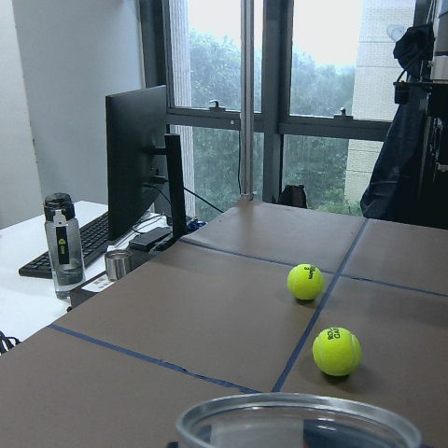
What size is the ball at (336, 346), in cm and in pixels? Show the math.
Physical span: about 6.6 cm
Edge pixels: (336, 327), (336, 375)
Apparent span = 375 - 327 = 48 px
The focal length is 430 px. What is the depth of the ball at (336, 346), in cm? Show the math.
Distance from the camera = focal length * physical span / apparent span = 430 * 6.6 / 48 = 59.1 cm
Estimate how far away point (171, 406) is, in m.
0.556
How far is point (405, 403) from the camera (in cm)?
57.3
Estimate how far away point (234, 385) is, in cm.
59.9
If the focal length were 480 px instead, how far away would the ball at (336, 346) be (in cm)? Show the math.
Distance from the camera = focal length * physical span / apparent span = 480 * 6.6 / 48 = 66.0 cm
